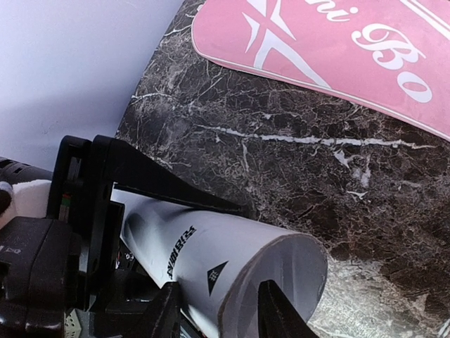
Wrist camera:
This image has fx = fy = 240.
Please report the up or down distance, in the wrist camera image, between the gripper's pointing line and the pink cover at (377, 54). In inches, please.

Up 4.3 inches.

Along the gripper's pointing direction, would the pink cover lie beyond a 7.3 inches advance?

No.

Does the end effector need a leftward or rightward shift to align with the pink cover?

Right.

